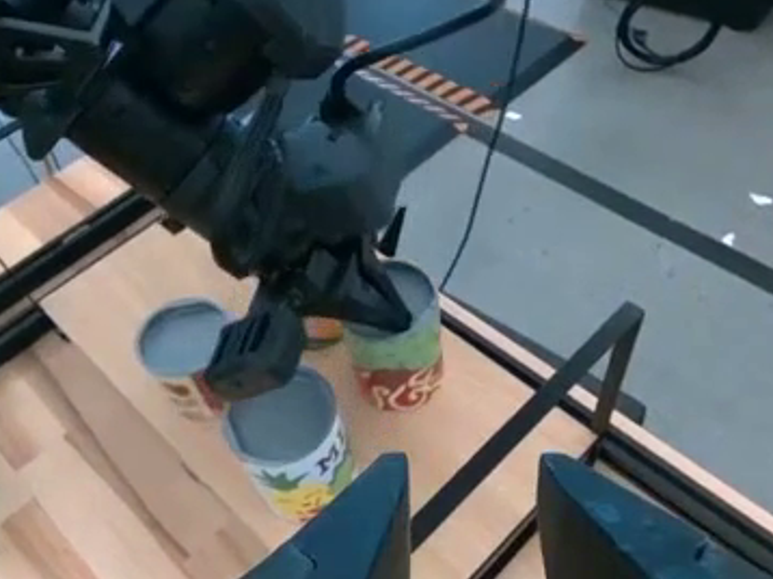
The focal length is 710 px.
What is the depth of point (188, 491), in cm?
50.9
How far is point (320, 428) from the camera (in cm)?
39.2
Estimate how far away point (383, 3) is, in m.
2.479
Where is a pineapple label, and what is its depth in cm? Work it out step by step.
Pixel: (283, 426)
Opposite edges: (246, 474), (341, 424)
Size in pixels = √((341 - 246)² + (474 - 424)²) = 107 px
Physical size ≈ 5.8 cm
Depth = focal length × physical size / size in pixels = 710 × 5.8 / 107 = 38.5 cm
